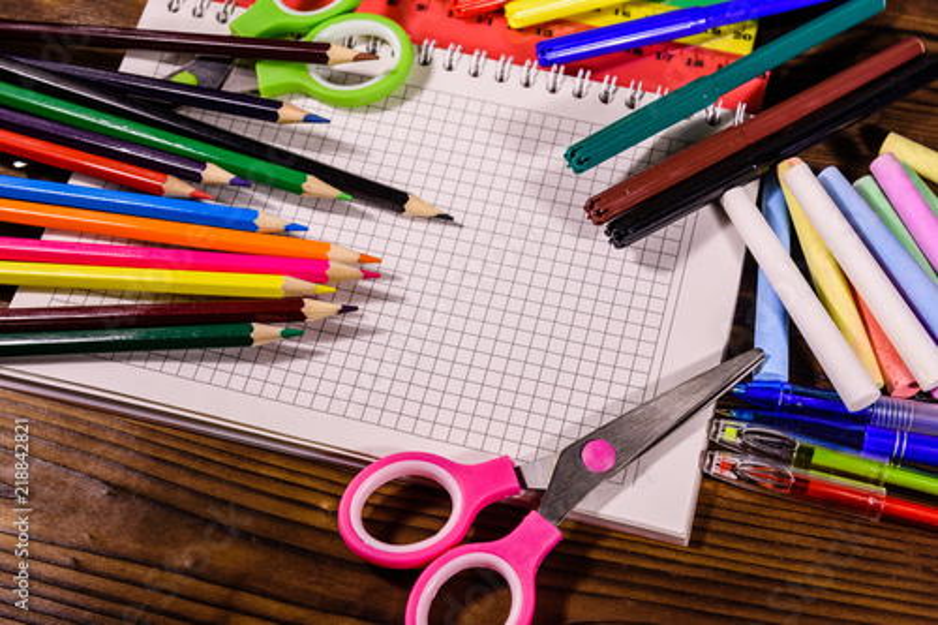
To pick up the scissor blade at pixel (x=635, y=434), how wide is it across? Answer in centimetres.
Roughly 1.1 centimeters.
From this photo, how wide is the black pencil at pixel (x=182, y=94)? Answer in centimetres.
I'd say 0.6 centimeters.
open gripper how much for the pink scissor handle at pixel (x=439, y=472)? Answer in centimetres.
Approximately 2.8 centimeters.
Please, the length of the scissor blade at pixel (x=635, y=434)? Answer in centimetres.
It's about 7.4 centimeters long.
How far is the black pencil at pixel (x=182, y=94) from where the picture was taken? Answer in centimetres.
The depth is 37.6 centimeters.
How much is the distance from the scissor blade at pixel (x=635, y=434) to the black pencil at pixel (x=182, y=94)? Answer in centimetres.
About 16.8 centimeters apart.
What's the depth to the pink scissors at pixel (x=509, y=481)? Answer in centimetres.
About 33.3 centimeters.
